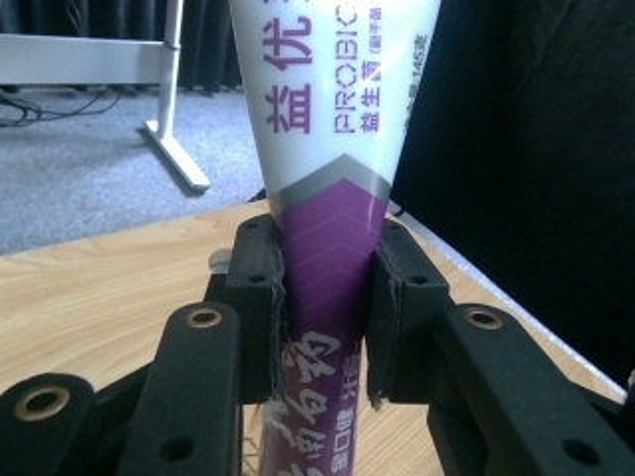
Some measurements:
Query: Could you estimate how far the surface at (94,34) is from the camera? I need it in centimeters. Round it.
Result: 179 cm.
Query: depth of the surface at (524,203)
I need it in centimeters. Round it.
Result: 122 cm.
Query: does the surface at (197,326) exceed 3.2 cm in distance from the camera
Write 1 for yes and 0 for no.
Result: 1
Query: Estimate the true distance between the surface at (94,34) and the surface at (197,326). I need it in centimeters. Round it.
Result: 217 cm.
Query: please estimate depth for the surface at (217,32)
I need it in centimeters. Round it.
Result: 216 cm.
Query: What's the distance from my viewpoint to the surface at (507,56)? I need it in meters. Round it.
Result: 1.19 m.
